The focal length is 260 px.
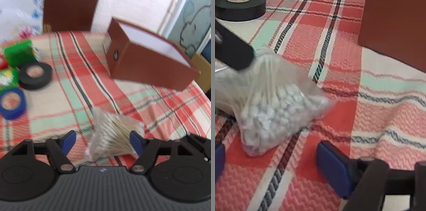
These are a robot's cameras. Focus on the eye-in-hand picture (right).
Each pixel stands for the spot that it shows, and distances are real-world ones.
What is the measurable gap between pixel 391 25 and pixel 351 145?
0.138 meters

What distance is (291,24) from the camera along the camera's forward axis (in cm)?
30.7

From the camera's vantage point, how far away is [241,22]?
0.987 ft

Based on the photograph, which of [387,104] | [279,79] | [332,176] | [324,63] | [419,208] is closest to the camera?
[419,208]

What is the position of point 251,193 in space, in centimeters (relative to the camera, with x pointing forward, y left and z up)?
(14.0, 3.8, -5.1)

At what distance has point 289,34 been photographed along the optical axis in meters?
0.289

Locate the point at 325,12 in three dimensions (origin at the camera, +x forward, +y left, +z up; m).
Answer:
(0.345, -0.009, 0.126)

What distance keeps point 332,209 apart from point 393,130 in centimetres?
7.9

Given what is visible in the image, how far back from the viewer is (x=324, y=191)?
0.149m

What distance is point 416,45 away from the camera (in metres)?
0.250

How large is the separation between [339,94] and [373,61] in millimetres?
72

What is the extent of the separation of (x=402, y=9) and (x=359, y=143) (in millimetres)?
139

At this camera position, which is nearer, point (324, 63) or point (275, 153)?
point (275, 153)

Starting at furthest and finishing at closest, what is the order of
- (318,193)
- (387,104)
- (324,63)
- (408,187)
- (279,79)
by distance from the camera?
(324,63)
(387,104)
(279,79)
(318,193)
(408,187)

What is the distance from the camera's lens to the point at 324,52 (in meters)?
0.269

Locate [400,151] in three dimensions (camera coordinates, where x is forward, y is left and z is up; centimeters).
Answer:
(17.6, -5.6, -3.2)

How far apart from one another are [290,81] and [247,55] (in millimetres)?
47

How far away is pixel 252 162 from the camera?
0.512 feet

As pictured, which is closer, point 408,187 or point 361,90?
point 408,187

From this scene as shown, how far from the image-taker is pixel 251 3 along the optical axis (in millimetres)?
309

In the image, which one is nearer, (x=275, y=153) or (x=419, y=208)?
(x=419, y=208)

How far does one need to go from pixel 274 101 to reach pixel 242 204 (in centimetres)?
6.7

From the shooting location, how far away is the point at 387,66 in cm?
26.3
